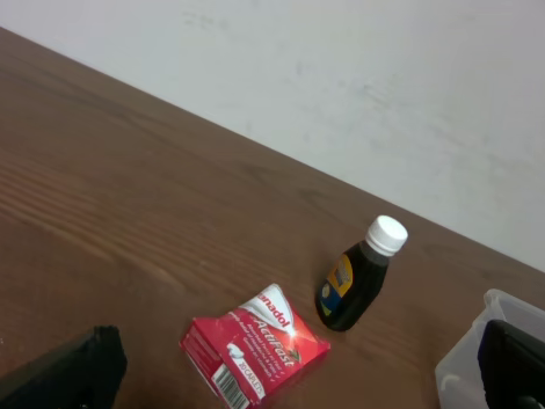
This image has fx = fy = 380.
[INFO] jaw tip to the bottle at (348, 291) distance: 0.238 meters
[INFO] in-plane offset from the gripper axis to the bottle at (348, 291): right 0.048 meters, then down 0.134 meters
